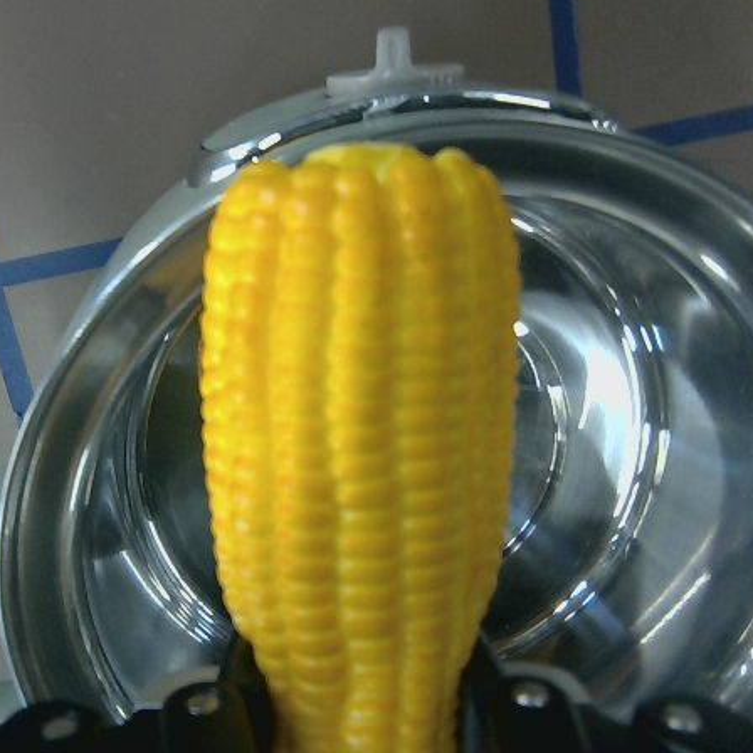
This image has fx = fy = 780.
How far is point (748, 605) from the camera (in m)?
0.238
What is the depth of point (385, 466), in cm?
10.9
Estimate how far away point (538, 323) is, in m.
0.285
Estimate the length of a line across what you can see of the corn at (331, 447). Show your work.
Real span ≈ 4.7 cm
Endpoints: (205, 444), (510, 452)
Span in the image = √((510 - 205)² + (452 - 444)²) = 305 px
